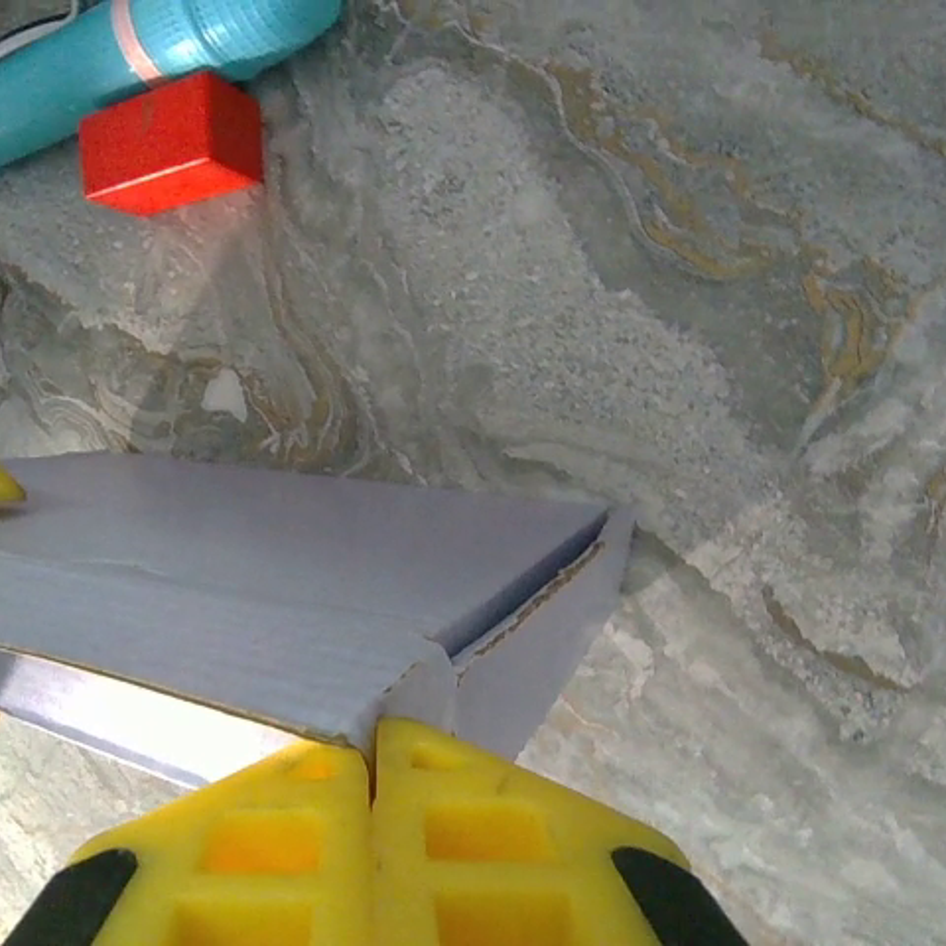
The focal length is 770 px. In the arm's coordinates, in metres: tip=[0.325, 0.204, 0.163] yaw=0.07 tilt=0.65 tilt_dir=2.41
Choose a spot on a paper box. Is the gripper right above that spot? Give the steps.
Paper box: pixel (180, 615)
Where the gripper would land: (470, 695)
Gap right in the picture ~ -0.032 m
Gap up in the picture ~ 0.016 m
Picture right, in the arm's axes = (cos(yaw), sin(yaw)) = (cos(0.07), sin(0.07)) = (0.998, 0.070)
Picture up, in the arm's axes = (-sin(yaw), cos(yaw)) = (-0.070, 0.998)
Move = gap right * picture right + gap up * picture up = -0.032 * (0.998, 0.070) + 0.016 * (-0.070, 0.998) = (-0.033, 0.014) m
Goal = tip + move = (0.325, 0.204) + (-0.033, 0.014) = (0.292, 0.218) m
Distance to move = sqrt((-0.033)**2 + 0.014**2) = 0.036 m
Lined up (within 0.02 m)? 0.036 >= 0.02, so no
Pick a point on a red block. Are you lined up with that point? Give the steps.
Red block: pixel (176, 146)
Where the gripper would land: (470, 695)
Gap right in the picture ~ -0.130 m
Gap up in the picture ~ 0.147 m
Picture right, in the arm's axes = (cos(yaw), sin(yaw)) = (cos(0.07), sin(0.07)) = (0.998, 0.070)
Picture up, in the arm's axes = (-sin(yaw), cos(yaw)) = (-0.070, 0.998)
Move = gap right * picture right + gap up * picture up = -0.130 * (0.998, 0.070) + 0.147 * (-0.070, 0.998) = (-0.140, 0.138) m
Goal = tip + move = (0.325, 0.204) + (-0.140, 0.138) = (0.185, 0.342) m
Distance to move = sqrt((-0.140)**2 + 0.138**2) = 0.197 m
Lined up (within 0.02 m)? 0.197 >= 0.02, so no
